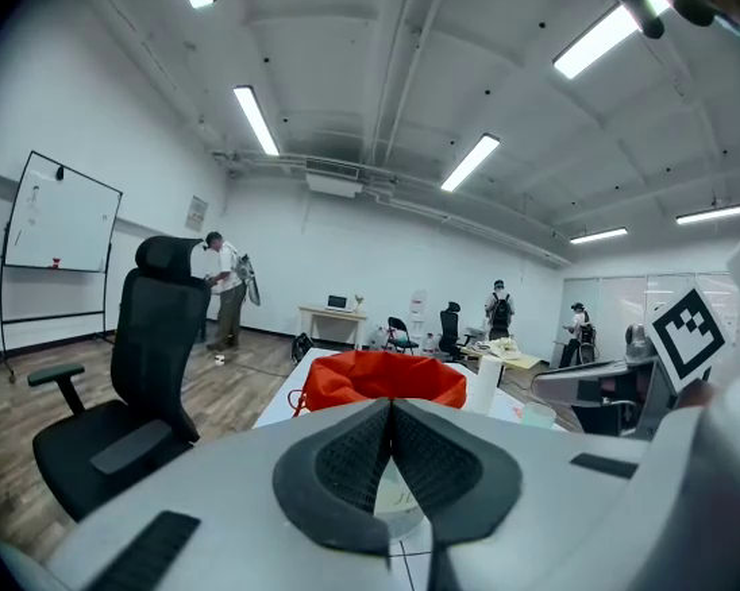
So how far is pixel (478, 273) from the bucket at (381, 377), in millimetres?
roughly 4490 mm
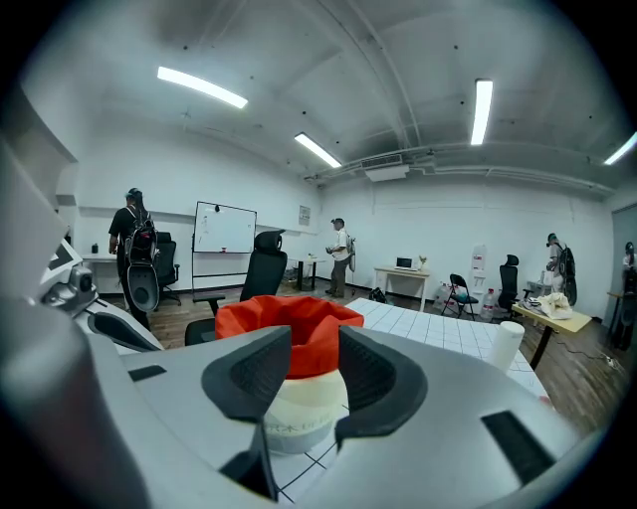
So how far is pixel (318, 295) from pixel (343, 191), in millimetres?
roughly 3135 mm
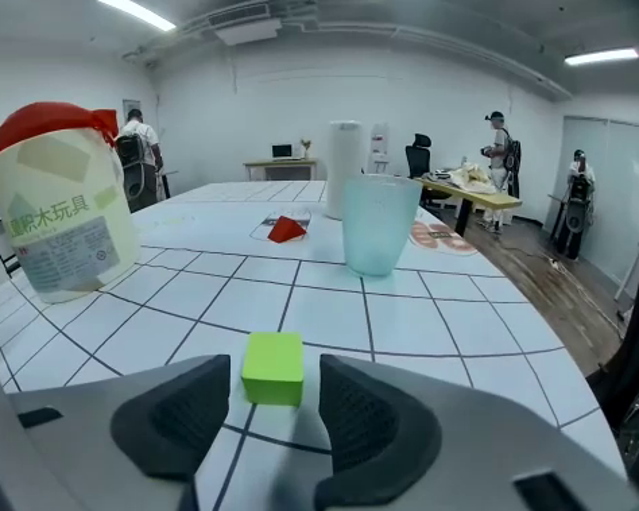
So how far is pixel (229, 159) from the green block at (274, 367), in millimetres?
roughly 4092 mm
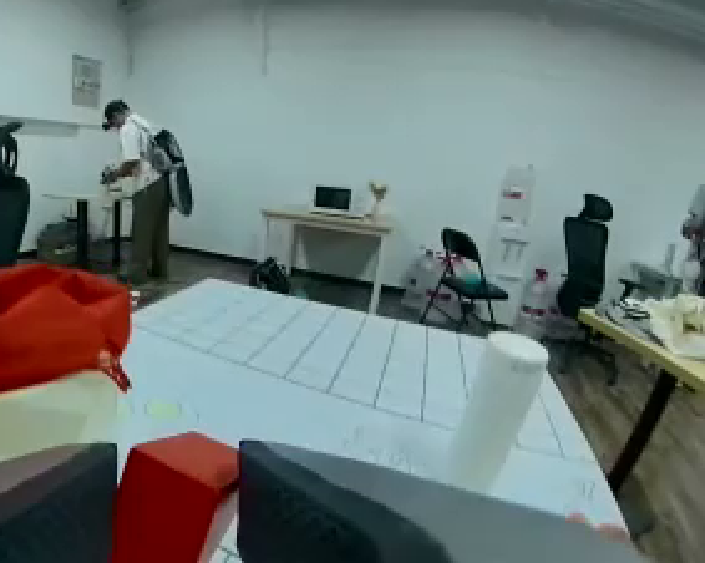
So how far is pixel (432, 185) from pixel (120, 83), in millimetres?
roughly 3684 mm
